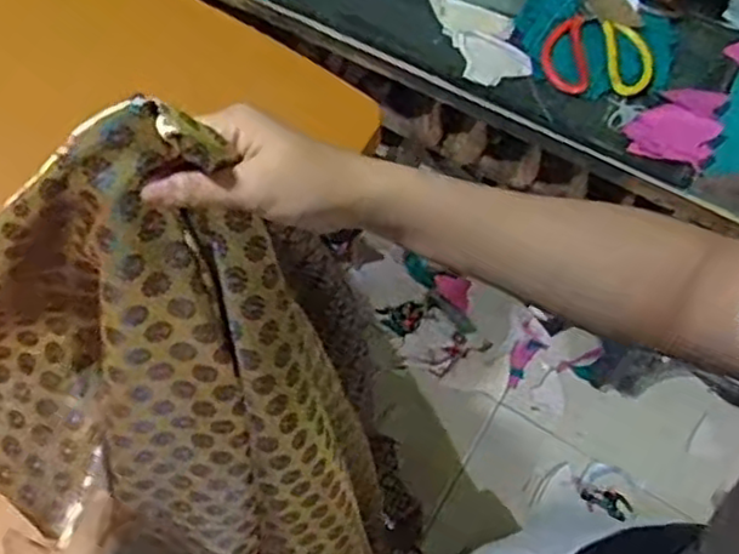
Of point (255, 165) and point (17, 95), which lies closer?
point (255, 165)

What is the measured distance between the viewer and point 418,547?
4.007 ft

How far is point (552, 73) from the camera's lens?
90.8 centimetres

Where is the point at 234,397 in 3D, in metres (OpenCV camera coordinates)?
(-0.081, 0.072, 0.479)

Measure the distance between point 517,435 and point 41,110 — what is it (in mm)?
897

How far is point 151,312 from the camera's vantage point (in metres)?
0.417

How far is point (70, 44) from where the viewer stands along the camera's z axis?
2.799 feet

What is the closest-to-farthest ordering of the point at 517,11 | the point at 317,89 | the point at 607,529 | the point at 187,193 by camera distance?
the point at 187,193
the point at 317,89
the point at 517,11
the point at 607,529

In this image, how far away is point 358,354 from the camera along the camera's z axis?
1.358 meters

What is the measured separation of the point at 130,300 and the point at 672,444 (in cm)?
113.0

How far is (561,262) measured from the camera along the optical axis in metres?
0.418

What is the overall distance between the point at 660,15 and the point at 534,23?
0.148m

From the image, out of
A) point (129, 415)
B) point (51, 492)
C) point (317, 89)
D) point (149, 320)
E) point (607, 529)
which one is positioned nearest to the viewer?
point (149, 320)

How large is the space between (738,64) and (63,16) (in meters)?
0.760

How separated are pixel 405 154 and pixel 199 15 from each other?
509 millimetres

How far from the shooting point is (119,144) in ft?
1.158

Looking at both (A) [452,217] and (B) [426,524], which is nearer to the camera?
(A) [452,217]

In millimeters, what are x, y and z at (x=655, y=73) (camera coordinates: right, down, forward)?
(325, -231, 905)

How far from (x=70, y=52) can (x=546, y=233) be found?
648mm

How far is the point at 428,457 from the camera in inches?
51.83

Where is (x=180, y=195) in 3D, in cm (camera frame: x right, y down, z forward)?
(-9.1, -3.9, 37.9)

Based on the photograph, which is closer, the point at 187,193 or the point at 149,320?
the point at 187,193

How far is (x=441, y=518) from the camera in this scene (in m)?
1.267
